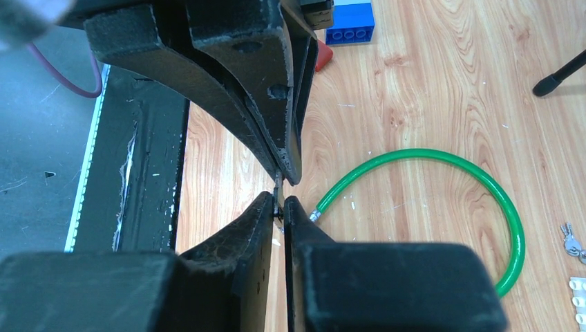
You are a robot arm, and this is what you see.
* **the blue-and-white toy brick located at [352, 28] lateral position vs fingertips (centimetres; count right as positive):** +8.9
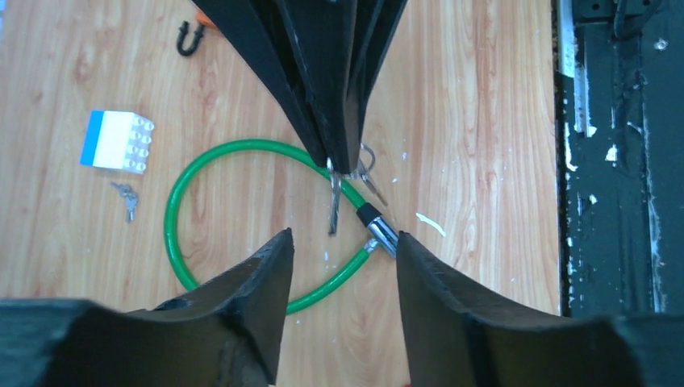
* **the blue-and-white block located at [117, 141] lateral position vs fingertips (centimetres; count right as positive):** -25.3
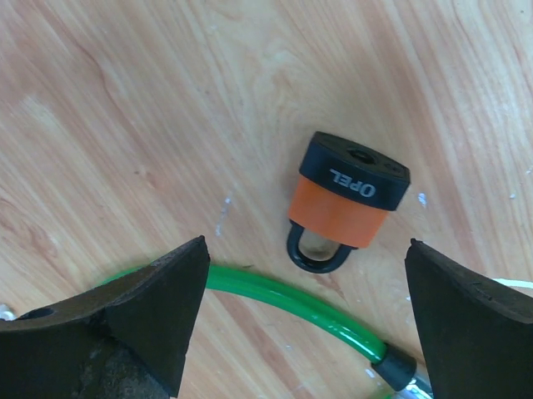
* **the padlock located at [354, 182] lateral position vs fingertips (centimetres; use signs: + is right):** +1.9
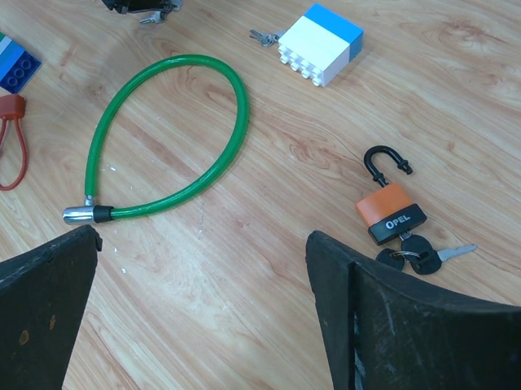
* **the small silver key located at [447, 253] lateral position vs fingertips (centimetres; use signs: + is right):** +20.6
